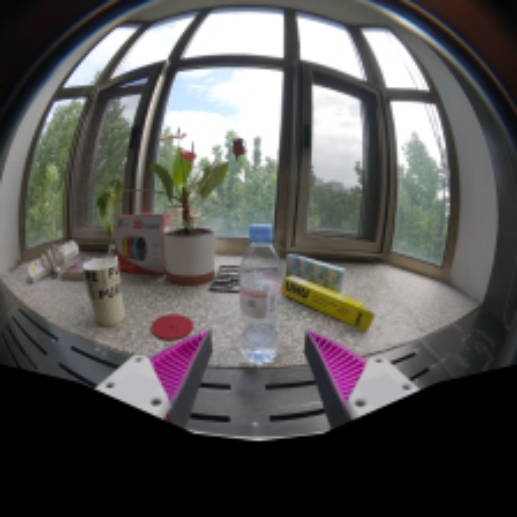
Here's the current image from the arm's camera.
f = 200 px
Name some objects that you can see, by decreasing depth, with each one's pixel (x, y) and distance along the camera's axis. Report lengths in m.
- black patterned flat object: [227, 278], 0.667 m
- light blue box: [291, 261], 0.663 m
- light blue box: [305, 264], 0.623 m
- green plant: [183, 183], 0.620 m
- red and white box: [139, 238], 0.605 m
- light blue box: [317, 268], 0.594 m
- white flower pot: [190, 259], 0.569 m
- light blue box: [333, 275], 0.553 m
- yellow UHU glue box: [347, 310], 0.422 m
- red round coaster: [171, 326], 0.365 m
- paper cup: [102, 275], 0.295 m
- clear plastic water bottle: [261, 266], 0.258 m

